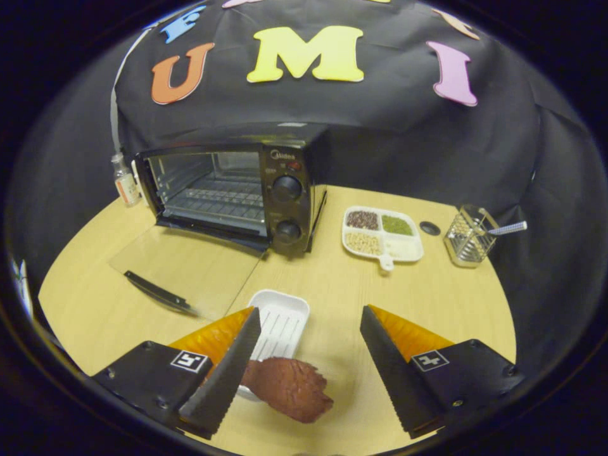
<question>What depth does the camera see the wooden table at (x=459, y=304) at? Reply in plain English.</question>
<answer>The depth is 23.8 centimeters.</answer>
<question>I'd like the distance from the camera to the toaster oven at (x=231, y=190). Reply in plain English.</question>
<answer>The camera is 43.7 centimeters from the toaster oven at (x=231, y=190).</answer>
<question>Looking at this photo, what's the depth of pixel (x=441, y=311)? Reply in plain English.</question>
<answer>Roughly 23.1 centimeters.</answer>
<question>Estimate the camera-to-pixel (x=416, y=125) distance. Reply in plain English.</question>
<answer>It's about 46.5 centimeters away.</answer>
